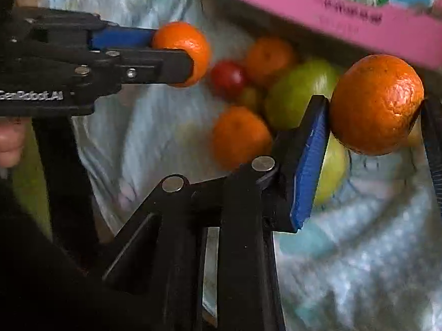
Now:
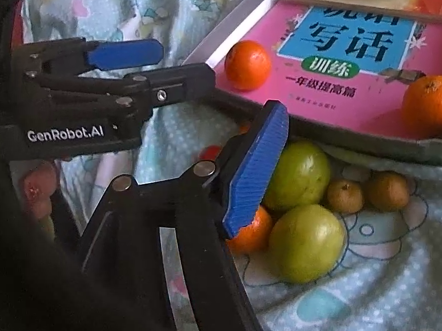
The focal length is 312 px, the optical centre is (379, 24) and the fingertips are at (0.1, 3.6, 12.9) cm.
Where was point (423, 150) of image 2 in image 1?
out of view
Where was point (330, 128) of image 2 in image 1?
[350, 47]
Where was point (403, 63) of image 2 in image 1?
[435, 0]
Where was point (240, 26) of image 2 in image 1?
out of view
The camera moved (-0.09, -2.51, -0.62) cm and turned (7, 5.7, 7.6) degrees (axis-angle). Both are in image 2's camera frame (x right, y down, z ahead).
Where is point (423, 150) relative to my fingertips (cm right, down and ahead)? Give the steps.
In image 1: out of view, so can't triangulate
Depth by eye ≈ 16.4 cm
Right of the camera ≈ 2.5 cm
Down from the camera ≈ 7.1 cm
Offset = (right, down, depth) − fingertips = (2.5, 7.1, 16.4) − (0.1, 3.6, 12.9) = (2.4, 3.5, 3.5) cm
Is that point where the fingertips would close? no
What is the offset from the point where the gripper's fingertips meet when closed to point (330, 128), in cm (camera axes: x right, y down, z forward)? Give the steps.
In image 1: (350, 47)
Lens distortion: too large to triangulate
Depth by eye ≈ 17.3 cm
Right of the camera ≈ -2.8 cm
Down from the camera ≈ 6.0 cm
Offset = (right, down, depth) − fingertips = (-2.8, 6.0, 17.3) − (0.1, 3.6, 12.9) = (-2.9, 2.4, 4.4) cm
Is that point where the fingertips would close? no
